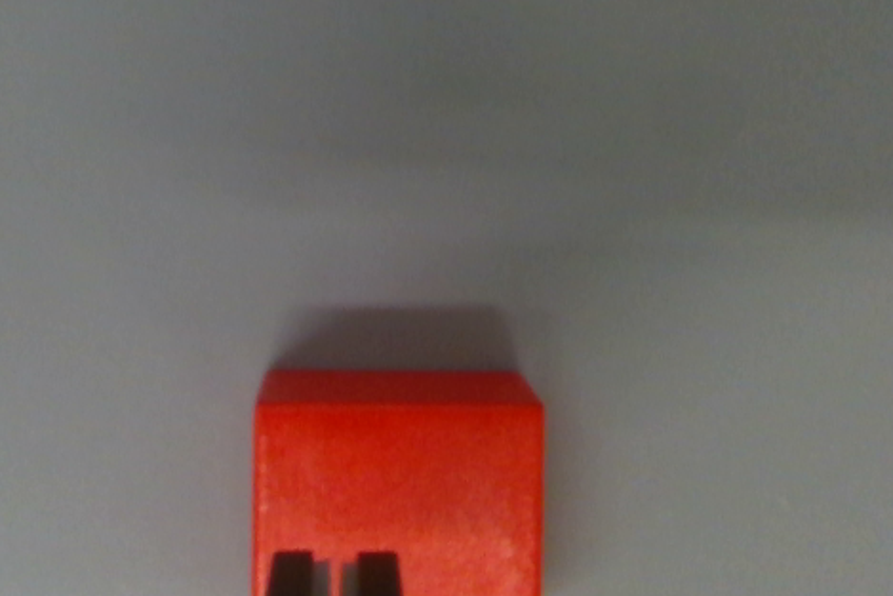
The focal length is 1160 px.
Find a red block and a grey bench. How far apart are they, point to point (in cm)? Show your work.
Red block: pixel (400, 490), depth ≈ 17.5 cm
Grey bench: pixel (103, 109), depth ≈ 19.0 cm
Difference in the image plane ≈ 7.5 cm
Depth difference = 19.0 - 17.5 = 1.5 cm
Straight-line distance = sqrt(difference in the image plane^2 + depth difference^2) = sqrt(7.5^2 + 1.5^2) = 7.6 cm
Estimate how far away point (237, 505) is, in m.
0.196
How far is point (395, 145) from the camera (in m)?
0.191
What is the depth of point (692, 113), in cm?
19.1
